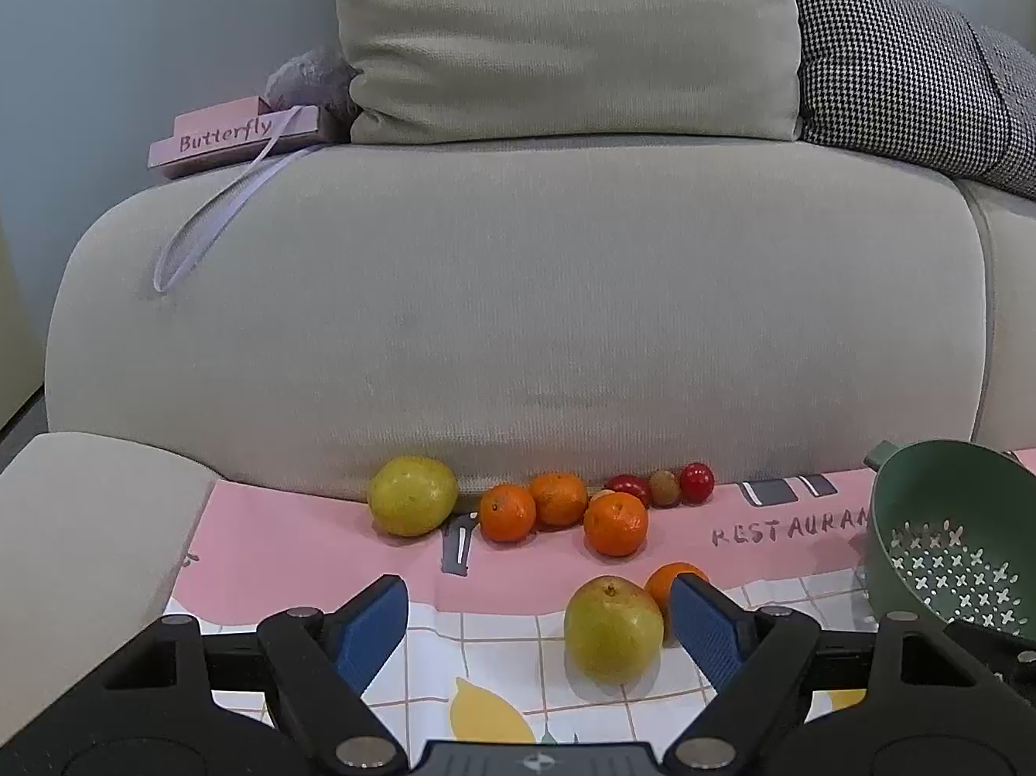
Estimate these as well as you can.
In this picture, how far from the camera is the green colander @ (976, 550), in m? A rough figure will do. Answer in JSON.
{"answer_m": 0.37}
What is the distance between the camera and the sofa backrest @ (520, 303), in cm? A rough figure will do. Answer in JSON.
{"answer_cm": 42}
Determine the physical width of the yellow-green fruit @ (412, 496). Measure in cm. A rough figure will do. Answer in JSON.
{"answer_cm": 7}
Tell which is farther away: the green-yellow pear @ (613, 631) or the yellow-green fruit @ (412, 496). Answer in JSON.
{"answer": "yellow-green fruit"}
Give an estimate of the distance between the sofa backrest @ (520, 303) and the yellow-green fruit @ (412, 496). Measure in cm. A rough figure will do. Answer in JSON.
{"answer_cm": 16}
